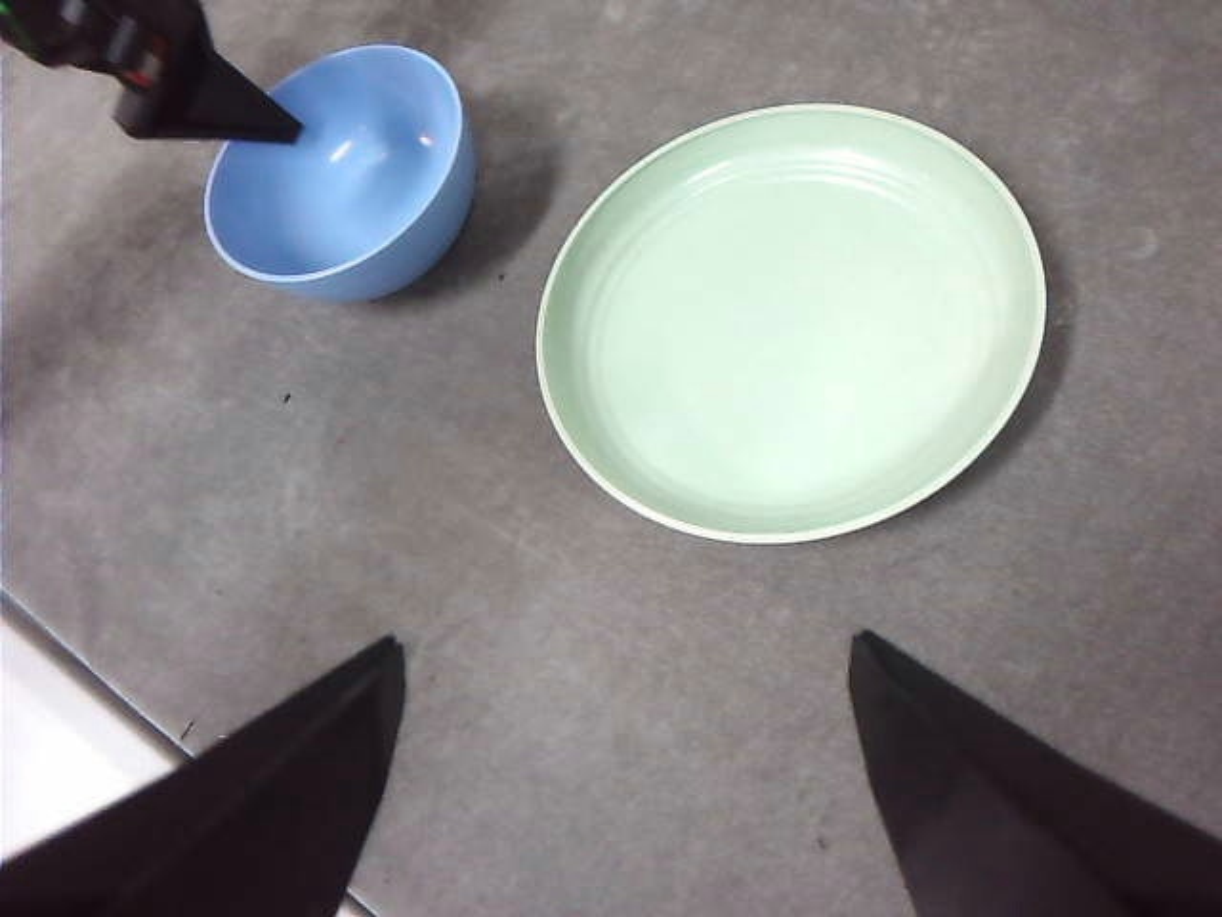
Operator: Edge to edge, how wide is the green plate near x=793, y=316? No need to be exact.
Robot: About 198 mm, judging by the image.
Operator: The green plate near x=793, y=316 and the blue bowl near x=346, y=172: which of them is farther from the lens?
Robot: It would be the blue bowl.
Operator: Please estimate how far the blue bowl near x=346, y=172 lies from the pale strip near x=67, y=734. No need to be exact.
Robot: That's roughly 300 mm.
